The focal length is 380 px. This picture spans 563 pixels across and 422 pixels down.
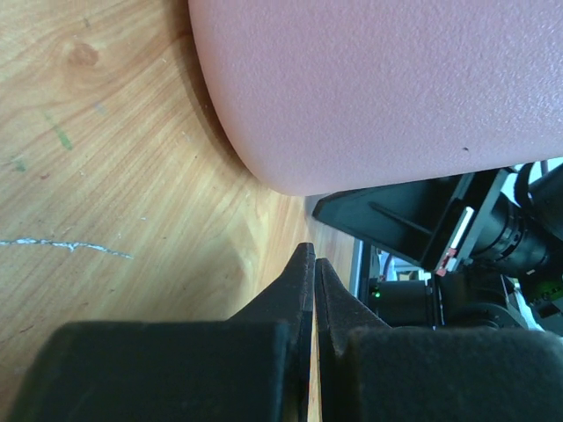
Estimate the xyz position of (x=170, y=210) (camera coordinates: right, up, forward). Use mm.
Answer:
(-32, 0, 114)

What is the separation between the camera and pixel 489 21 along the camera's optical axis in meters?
0.092

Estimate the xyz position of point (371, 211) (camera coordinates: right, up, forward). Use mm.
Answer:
(58, 0, 240)

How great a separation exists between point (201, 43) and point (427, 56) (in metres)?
0.067

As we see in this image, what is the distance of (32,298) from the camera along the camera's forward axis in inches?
2.91

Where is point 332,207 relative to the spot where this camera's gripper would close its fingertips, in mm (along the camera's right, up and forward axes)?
(18, 22, 85)

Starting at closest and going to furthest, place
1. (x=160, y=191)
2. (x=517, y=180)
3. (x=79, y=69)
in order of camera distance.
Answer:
(x=79, y=69)
(x=160, y=191)
(x=517, y=180)

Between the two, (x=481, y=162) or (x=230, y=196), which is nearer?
(x=481, y=162)

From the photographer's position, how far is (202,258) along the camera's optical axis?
127 mm

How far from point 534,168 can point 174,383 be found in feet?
1.098

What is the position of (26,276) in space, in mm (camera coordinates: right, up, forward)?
(-46, -12, 73)

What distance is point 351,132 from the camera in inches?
4.81

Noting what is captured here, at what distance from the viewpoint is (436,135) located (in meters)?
0.118

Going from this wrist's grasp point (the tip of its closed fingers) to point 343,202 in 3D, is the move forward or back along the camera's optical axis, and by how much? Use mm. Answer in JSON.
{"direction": "forward", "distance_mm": 86}

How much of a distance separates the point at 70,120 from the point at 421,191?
8.26 inches

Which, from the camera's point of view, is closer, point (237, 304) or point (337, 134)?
point (337, 134)

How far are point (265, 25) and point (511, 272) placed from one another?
11.51 inches

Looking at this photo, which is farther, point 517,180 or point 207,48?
point 517,180

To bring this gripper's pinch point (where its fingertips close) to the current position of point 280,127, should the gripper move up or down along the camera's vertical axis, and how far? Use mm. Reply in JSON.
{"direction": "up", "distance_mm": 48}

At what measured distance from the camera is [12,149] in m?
0.073

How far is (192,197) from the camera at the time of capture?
124mm

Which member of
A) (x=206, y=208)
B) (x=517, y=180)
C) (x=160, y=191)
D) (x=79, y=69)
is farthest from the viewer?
(x=517, y=180)

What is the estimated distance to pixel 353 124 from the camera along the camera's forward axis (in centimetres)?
12.0

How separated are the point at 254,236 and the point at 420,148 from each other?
78 millimetres

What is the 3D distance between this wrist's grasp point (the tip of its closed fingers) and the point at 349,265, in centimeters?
22.4

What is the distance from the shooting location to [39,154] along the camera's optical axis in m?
0.077

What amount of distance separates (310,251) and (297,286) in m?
0.043
